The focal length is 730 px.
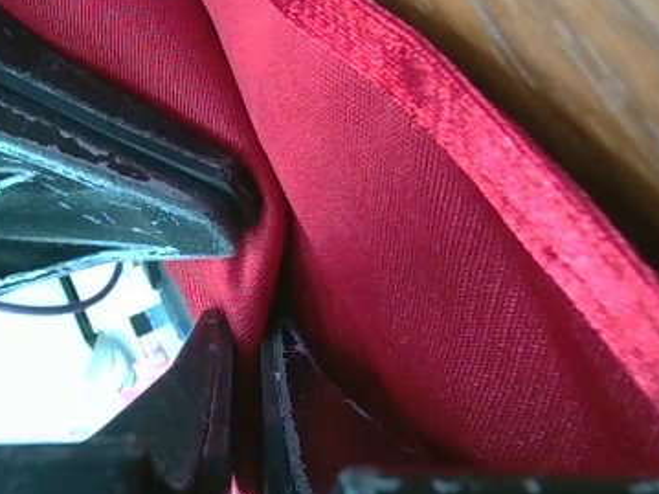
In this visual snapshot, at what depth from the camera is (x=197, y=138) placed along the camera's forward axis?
12.2cm

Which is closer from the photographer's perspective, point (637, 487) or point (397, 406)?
point (637, 487)

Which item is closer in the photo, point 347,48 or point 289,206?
point 347,48

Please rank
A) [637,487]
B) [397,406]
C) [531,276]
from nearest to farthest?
1. [637,487]
2. [531,276]
3. [397,406]

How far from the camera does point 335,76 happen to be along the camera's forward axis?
10.4cm

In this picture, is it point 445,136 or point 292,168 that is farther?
point 292,168

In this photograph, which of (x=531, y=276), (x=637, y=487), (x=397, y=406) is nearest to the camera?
(x=637, y=487)

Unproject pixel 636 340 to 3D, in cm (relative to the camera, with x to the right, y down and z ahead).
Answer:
(3.1, 0.9, 7.6)

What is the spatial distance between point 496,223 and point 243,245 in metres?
0.051

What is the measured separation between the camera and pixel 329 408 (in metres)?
0.093

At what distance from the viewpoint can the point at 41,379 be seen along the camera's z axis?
8.937 feet

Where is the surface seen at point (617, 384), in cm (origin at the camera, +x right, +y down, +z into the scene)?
(3.0, 1.5, 8.0)

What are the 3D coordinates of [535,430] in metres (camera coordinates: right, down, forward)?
(0.025, 0.023, 0.093)

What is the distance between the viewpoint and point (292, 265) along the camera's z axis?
0.424ft

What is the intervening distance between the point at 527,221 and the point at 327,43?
0.040m

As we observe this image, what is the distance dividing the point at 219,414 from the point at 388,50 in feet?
0.172

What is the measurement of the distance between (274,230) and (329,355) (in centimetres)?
2.3

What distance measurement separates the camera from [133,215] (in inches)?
4.85

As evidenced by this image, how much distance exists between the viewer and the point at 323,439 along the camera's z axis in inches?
3.29

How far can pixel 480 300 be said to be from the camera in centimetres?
9.4

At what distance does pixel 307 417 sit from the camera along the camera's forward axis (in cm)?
9.0
